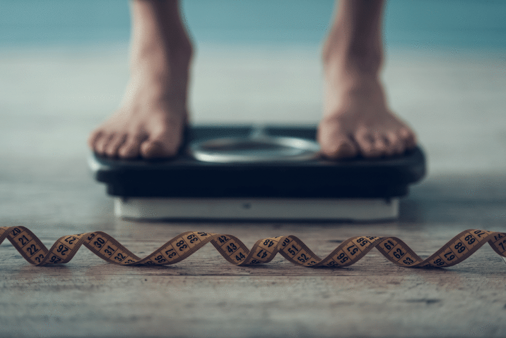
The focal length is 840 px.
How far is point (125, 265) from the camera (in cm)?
60.8
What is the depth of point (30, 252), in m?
0.617
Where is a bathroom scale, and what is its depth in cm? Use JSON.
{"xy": [258, 178], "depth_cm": 69.6}
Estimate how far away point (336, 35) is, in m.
0.828
